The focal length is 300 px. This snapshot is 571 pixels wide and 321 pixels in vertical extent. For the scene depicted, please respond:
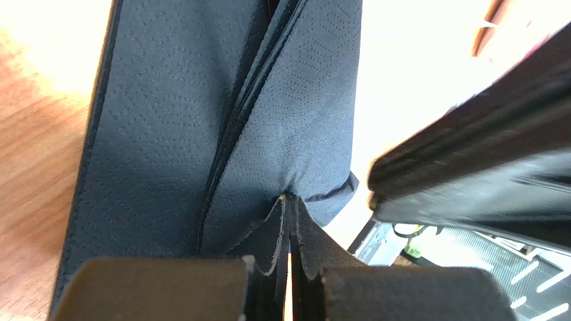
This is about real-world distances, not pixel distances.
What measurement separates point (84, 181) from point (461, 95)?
0.54 m

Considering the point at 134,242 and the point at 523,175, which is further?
the point at 134,242

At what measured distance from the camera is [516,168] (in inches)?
2.49

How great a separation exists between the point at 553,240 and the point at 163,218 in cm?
11.4

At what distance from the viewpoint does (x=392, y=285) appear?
0.03 metres

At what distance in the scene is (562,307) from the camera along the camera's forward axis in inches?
132.84

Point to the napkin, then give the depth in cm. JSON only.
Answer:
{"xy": [297, 112], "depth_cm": 11.9}

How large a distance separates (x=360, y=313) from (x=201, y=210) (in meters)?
0.09

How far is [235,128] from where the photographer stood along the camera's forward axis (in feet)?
0.33

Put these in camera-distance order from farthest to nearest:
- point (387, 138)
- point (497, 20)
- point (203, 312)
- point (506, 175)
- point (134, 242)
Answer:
1. point (497, 20)
2. point (387, 138)
3. point (134, 242)
4. point (506, 175)
5. point (203, 312)

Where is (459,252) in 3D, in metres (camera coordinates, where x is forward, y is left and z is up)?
(4.135, -2.461, -1.307)

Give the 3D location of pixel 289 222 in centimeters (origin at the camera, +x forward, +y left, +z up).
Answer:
(10.5, -0.1, -2.2)

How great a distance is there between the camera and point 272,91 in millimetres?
104

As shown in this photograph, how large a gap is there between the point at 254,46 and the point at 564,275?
511.0cm

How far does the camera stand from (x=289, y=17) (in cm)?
9.6

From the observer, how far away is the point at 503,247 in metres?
4.04

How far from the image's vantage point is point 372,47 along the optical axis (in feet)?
0.53
